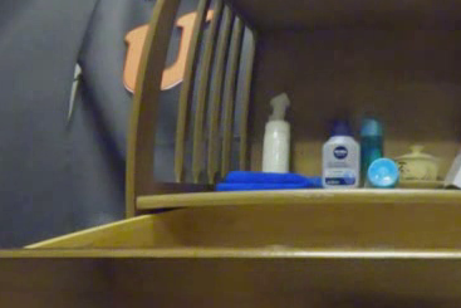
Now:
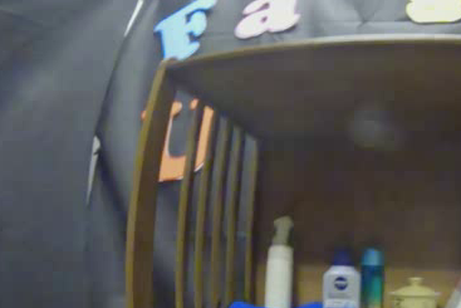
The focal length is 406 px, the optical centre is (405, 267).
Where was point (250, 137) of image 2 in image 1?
[248, 28]
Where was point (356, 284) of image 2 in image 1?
[355, 154]
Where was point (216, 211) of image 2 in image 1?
[214, 94]
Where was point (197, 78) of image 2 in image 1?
out of view
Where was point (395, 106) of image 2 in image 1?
out of view
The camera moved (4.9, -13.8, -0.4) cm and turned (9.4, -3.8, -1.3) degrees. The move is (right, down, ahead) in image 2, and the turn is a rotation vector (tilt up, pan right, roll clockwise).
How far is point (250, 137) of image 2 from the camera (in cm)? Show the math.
Same point in image 1: (248, 28)
Lens distortion: too large to triangulate
Depth ≈ 66.7 cm
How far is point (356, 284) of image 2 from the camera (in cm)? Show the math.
Same point in image 1: (355, 154)
Lens distortion: too large to triangulate
Depth ≈ 67.2 cm
